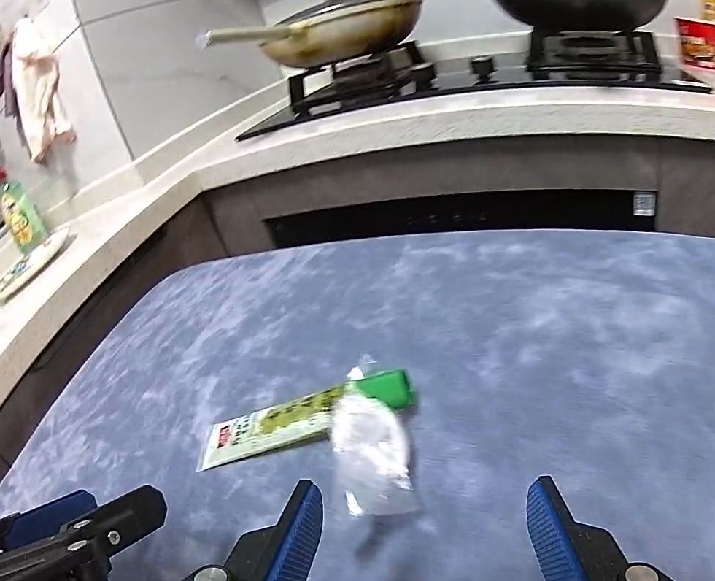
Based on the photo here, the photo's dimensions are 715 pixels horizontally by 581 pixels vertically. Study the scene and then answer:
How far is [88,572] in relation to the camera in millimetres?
98

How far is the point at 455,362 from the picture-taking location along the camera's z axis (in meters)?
0.257

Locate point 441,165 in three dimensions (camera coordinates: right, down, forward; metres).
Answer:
(0.105, -0.167, 0.576)

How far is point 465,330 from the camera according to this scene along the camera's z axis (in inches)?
10.97

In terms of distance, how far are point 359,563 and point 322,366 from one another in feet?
0.464

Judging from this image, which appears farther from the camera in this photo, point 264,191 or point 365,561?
point 264,191

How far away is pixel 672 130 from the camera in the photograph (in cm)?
41.4

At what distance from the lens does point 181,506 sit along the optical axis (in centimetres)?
23.4

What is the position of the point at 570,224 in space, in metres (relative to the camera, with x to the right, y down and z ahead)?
(0.279, -0.098, 0.556)

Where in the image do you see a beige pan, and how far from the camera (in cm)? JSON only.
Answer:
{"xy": [349, 27], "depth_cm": 66.4}

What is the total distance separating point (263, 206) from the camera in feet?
2.348

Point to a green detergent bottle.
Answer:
(21, 217)

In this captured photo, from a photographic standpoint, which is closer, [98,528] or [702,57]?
[98,528]

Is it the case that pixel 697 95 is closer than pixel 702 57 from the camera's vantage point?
Yes

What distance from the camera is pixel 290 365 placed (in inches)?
12.15

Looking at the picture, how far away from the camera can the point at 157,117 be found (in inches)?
30.82

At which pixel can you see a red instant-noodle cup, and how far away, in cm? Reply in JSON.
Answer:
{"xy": [703, 41], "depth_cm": 57.7}

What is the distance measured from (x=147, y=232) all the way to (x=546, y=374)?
0.577 m

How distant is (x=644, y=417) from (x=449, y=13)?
1.039 metres

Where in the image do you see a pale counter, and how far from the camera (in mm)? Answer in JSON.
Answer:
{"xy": [568, 107], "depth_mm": 456}

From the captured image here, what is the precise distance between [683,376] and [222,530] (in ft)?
0.864
